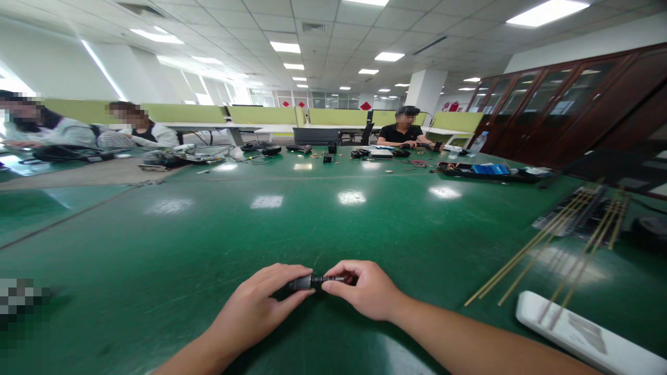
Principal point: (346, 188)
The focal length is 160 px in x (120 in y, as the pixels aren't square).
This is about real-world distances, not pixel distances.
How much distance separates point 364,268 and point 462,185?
72.1cm

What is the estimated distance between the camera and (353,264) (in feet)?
0.89

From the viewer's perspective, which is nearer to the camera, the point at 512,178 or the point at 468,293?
the point at 468,293

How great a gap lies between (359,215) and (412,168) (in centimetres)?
60.4

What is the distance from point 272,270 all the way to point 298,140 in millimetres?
1631

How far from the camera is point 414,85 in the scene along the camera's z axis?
5.08 meters

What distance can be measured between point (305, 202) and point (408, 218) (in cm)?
34.1

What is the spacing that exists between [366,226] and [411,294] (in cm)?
21.1

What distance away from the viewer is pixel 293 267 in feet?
0.87

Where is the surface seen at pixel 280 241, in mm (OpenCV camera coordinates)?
(-160, 171, 391)

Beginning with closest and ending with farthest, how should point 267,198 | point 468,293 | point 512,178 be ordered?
point 468,293 → point 267,198 → point 512,178

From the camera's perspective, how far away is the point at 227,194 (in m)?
0.61

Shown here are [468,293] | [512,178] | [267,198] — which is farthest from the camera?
[512,178]

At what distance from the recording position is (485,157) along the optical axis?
129.4 centimetres

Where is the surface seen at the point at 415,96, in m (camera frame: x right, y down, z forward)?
(2.311, -4.097, 5.411)

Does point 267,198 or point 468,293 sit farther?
point 267,198

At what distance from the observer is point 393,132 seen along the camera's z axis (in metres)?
1.71

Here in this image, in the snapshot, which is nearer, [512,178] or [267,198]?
[267,198]

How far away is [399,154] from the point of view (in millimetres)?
1140

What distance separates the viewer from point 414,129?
1.63m

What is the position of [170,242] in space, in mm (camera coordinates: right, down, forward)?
(-409, 169, 377)

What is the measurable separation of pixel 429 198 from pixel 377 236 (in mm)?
334

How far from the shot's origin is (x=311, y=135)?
5.301 ft
